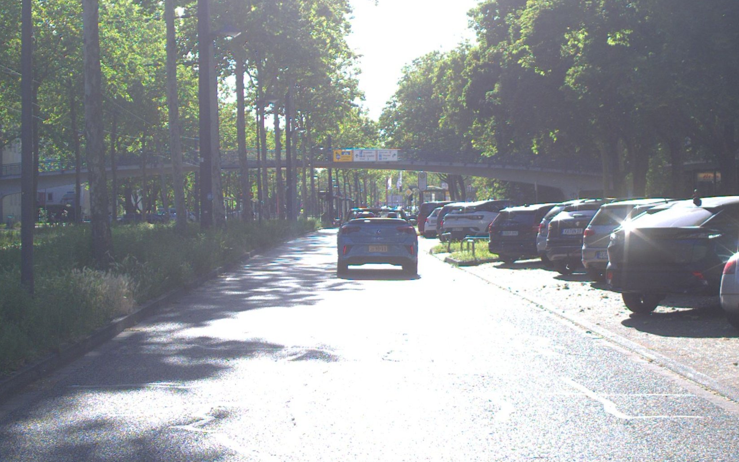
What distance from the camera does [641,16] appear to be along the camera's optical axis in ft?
131

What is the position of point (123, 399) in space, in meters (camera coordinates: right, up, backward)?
(-1.96, -1.33, -12.26)

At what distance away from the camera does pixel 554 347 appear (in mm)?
16999

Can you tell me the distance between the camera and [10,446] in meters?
9.85

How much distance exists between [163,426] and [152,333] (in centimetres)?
789

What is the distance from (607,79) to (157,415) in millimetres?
39186

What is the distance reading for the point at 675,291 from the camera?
19.1m

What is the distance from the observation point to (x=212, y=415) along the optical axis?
1119cm

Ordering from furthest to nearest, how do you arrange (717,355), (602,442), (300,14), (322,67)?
1. (322,67)
2. (300,14)
3. (717,355)
4. (602,442)

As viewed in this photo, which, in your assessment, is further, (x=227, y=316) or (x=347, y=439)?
(x=227, y=316)

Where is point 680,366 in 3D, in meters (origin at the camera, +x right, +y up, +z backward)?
(2.97, -1.28, -14.76)

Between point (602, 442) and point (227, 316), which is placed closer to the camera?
point (602, 442)

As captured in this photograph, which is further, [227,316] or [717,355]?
[227,316]

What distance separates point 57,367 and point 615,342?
22.7ft

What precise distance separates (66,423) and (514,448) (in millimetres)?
3210

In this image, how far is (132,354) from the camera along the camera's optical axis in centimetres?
1596

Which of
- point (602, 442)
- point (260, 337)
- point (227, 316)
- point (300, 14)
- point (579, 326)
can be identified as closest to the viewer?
point (602, 442)

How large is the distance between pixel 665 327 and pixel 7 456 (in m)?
11.1

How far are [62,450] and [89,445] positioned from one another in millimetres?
240

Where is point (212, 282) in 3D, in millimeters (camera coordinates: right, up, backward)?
(-2879, -942, -28283)

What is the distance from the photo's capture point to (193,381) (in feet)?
44.6

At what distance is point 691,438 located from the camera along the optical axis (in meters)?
10.3

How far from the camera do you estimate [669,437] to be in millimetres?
10329
